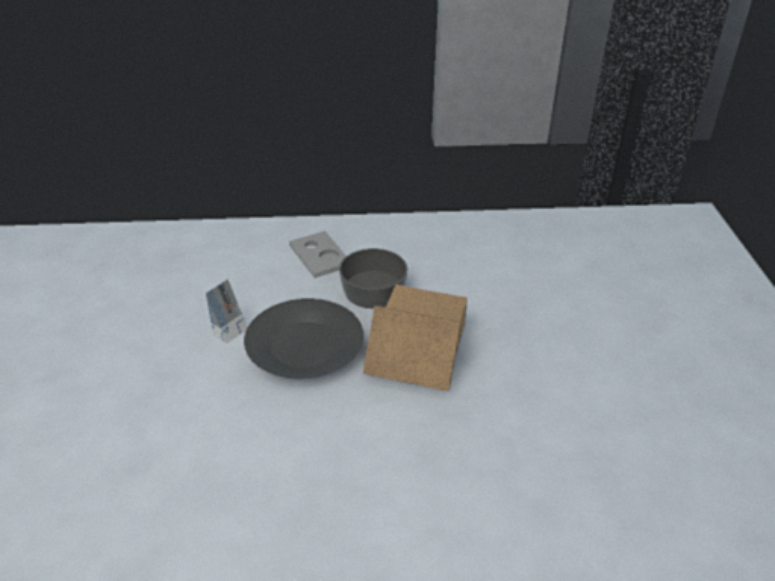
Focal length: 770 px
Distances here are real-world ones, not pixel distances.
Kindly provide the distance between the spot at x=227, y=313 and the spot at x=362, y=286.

211 mm

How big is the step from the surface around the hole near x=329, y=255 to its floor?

8 mm

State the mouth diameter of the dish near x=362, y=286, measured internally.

96 mm

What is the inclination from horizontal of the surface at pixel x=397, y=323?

52°

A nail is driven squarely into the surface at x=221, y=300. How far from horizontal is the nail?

20°

